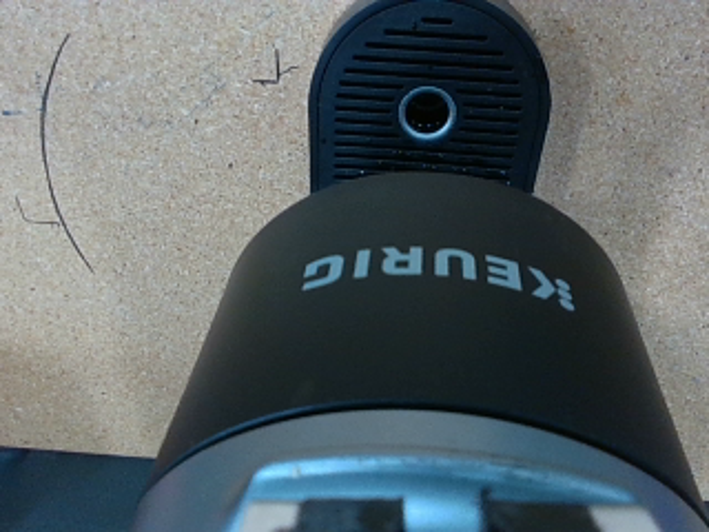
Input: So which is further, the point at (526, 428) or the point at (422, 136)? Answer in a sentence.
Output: The point at (422, 136), it's more distant.
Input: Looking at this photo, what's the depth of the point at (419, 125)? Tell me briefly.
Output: 34.4cm, roughly.
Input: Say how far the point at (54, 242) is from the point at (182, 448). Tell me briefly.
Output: ~36.5cm
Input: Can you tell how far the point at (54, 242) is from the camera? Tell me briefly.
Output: Estimated at 44.3cm.
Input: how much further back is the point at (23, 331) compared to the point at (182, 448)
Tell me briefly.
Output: Around 37.1cm deeper.
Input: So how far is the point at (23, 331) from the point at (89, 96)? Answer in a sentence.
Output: They're about 20.5cm apart.
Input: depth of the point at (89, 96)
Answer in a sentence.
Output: Its depth is about 38.0cm.
